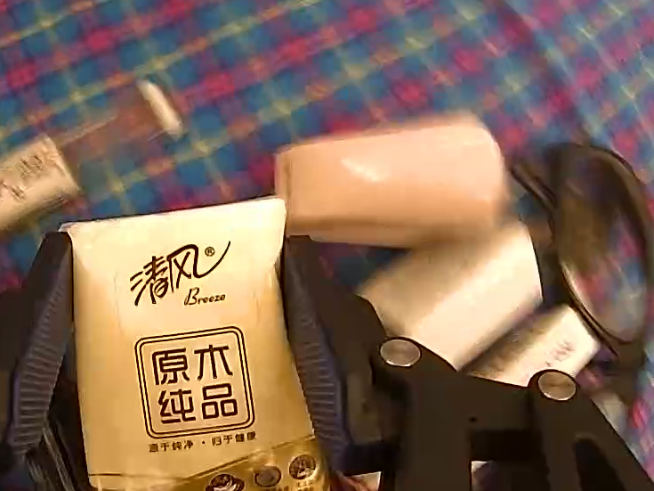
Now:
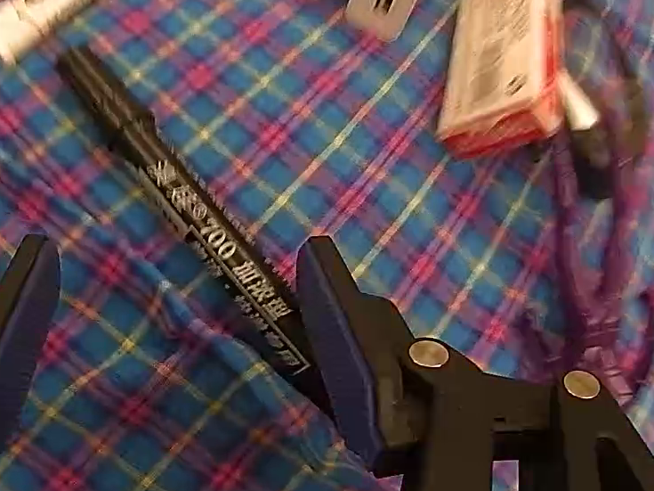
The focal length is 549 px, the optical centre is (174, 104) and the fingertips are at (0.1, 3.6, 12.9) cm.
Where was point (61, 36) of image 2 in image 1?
[11, 246]
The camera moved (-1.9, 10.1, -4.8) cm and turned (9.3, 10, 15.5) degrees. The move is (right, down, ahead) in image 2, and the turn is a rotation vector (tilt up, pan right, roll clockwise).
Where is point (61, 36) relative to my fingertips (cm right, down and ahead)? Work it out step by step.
Match in image 1: (11, 246)
Lens distortion: small
Corrected for the turn = (11, 246) rotated by (-9.3, -10, -15.5) degrees = (-50, 418)
Disparity in y = 418 − 36 = 382 px
Pixels from centre = 418 − 104 = 314 px
Depth = (focal length × move down − pixels from centre × move ahead) / disparity = (549 × 10.1 − 314 × (-4.8)) / 382 = (5544.9 − (-1507.2)) / 382 = 7052.1 / 382 = 18.5 cm
Right of the camera = (x − centre x) × depth / focal length = (61 − 174) × 18.5 / 549 = -3.8 cm
Down from the camera = (y − centre y) × depth / focal length = (36 − 104) × 18.5 / 549 = -2.3 cm
From the fingertips = (right, down, depth) − fingertips = (-3.8, -2.3, 18.5) − (0.1, 3.6, 12.9) = (-3.9, -5.9, 5.6) cm
Would the fingertips close on that exact spot? no
